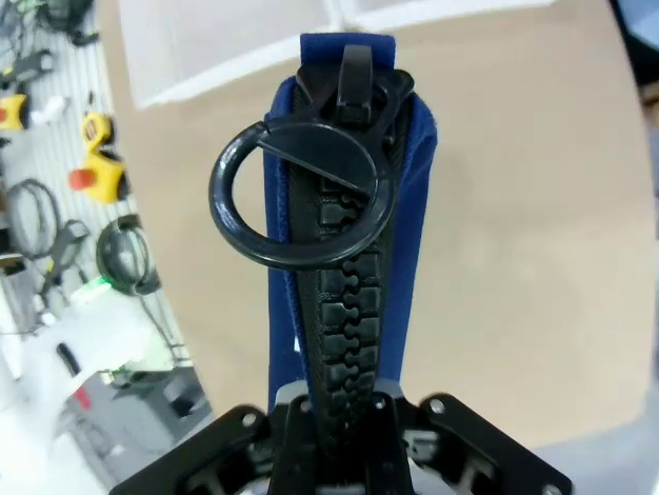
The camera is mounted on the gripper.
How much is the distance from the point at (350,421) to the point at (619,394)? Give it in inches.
18.4in
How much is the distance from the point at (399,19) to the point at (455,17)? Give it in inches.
2.4in
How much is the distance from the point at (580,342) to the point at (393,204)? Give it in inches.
15.8in
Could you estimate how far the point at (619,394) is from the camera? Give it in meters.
0.355m
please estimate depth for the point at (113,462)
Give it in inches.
81.5in
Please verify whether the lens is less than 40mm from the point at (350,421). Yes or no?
no
